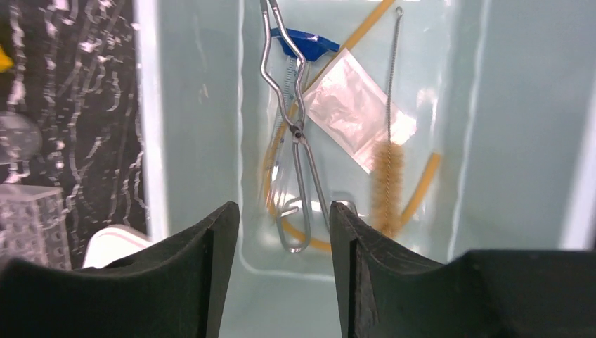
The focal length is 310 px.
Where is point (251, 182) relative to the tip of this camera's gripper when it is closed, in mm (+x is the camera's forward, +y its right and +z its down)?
(133, -35, -8)

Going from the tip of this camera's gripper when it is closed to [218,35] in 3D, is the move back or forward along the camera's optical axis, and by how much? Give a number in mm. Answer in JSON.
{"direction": "forward", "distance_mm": 54}

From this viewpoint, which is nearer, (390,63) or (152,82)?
(152,82)

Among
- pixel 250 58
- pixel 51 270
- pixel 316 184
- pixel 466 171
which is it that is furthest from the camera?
pixel 316 184

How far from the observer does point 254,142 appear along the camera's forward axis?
0.277m

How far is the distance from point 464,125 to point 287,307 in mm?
197

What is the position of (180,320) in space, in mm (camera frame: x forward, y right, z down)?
(72, -28, 35)

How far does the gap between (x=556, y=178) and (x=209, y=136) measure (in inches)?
7.60

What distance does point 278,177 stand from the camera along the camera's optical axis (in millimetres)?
293

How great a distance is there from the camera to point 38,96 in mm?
318

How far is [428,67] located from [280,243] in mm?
210

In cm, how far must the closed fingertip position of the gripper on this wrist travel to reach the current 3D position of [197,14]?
12.3

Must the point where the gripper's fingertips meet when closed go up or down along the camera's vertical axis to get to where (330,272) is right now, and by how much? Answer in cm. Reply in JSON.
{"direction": "down", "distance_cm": 7.4}

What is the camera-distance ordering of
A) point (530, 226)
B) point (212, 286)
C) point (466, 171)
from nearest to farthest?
point (212, 286)
point (530, 226)
point (466, 171)

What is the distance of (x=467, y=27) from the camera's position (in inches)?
9.19

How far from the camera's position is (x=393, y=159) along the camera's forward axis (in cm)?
27.6

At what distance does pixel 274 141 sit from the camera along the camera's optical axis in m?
0.287

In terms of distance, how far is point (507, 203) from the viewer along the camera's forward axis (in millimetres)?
180

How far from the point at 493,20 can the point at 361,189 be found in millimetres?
161

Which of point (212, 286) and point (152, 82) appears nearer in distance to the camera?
point (212, 286)

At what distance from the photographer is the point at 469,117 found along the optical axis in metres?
0.228

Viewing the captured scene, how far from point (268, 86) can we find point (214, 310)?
8.49 inches

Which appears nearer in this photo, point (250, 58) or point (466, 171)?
point (466, 171)

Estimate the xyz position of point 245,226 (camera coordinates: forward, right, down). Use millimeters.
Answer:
(278, -48, 49)

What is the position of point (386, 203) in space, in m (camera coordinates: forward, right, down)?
(0.283, 0.082, 0.029)

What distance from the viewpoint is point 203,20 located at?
0.600 feet

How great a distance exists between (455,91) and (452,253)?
0.133 meters
